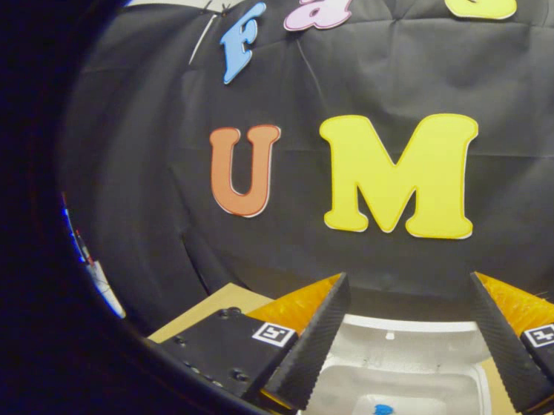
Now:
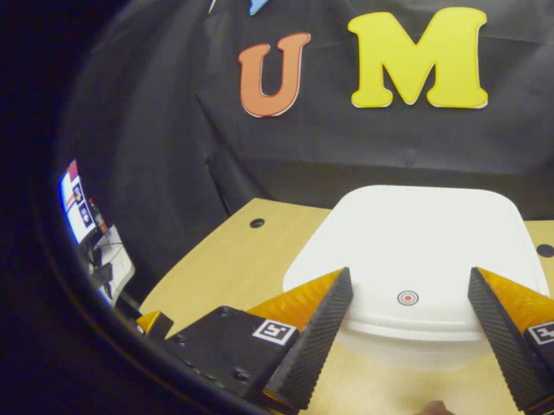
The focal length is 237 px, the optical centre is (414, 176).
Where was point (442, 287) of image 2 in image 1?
out of view
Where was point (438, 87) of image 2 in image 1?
[418, 217]
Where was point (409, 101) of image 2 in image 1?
[386, 228]
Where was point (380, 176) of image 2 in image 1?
[356, 295]
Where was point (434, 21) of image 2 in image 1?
[416, 134]
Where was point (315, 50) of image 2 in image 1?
[285, 152]
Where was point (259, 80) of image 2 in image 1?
[230, 172]
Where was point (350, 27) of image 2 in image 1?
[322, 131]
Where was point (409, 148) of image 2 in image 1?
[385, 274]
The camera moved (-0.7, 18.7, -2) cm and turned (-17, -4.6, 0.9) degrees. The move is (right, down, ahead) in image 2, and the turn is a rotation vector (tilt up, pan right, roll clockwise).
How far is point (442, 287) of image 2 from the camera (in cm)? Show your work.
In image 1: out of view, so can't triangulate
Estimated depth ≈ 15.3 cm
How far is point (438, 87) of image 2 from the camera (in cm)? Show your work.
In image 1: (418, 217)
Lens distortion: too large to triangulate
Estimated depth ≈ 53.4 cm
